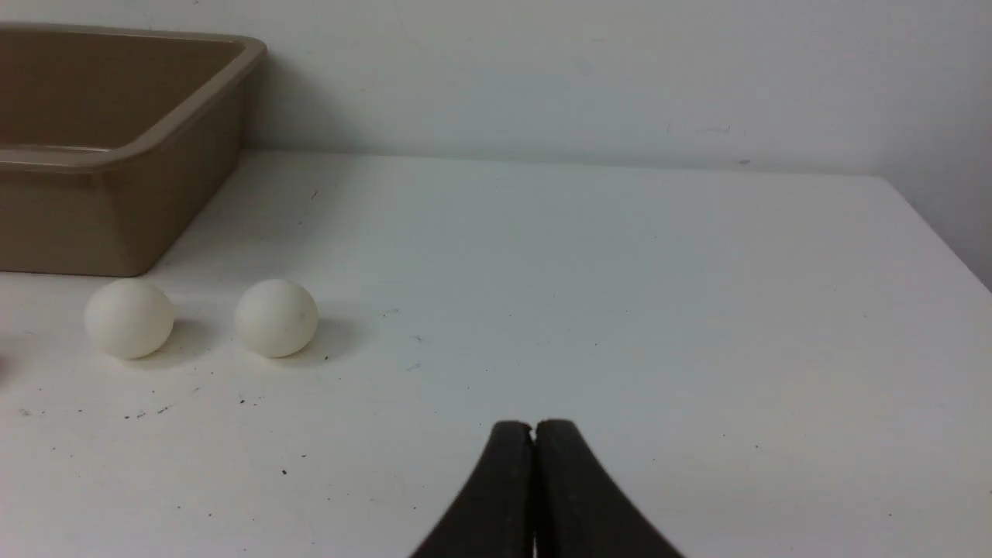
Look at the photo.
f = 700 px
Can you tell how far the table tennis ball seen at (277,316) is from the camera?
0.346 meters
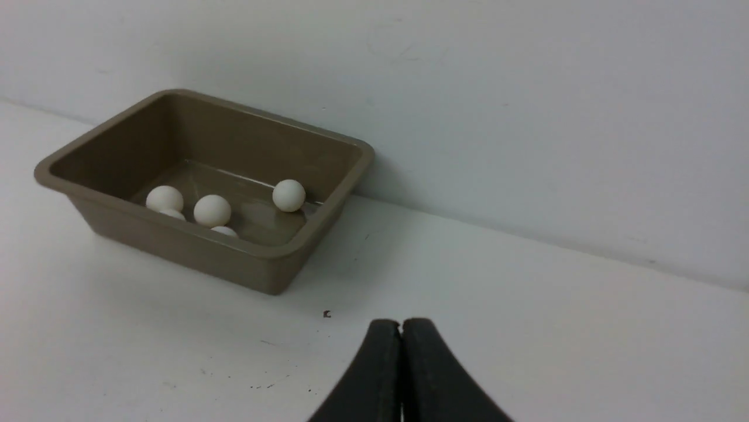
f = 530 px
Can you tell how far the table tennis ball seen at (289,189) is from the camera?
0.640 meters
